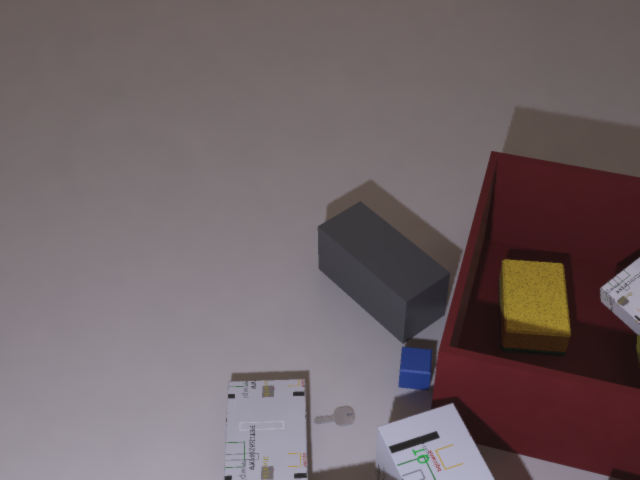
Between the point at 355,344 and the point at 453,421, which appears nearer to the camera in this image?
the point at 453,421

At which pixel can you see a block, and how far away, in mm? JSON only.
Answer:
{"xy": [383, 271], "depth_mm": 892}

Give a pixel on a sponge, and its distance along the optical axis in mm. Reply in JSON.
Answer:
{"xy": [533, 308], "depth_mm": 894}

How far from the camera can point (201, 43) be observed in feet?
4.185

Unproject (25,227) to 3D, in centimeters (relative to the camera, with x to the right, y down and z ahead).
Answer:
(-32.7, -1.4, 103.1)

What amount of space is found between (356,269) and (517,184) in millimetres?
186

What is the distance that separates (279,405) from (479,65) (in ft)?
1.984

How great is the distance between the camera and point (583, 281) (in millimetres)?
961

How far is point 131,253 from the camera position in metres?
1.001

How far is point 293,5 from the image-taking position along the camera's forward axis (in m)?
1.340

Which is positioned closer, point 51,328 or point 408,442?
point 408,442

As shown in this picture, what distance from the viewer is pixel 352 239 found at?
92.2 centimetres

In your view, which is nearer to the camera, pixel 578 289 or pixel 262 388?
pixel 262 388

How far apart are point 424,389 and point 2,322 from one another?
1.402 ft

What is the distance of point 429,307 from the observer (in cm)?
90.3

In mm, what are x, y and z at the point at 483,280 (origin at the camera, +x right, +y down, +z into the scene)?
(170, 42, 963)

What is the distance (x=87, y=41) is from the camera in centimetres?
128.3

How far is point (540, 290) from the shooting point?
2.983 feet

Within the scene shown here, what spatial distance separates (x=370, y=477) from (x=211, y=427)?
0.499 ft
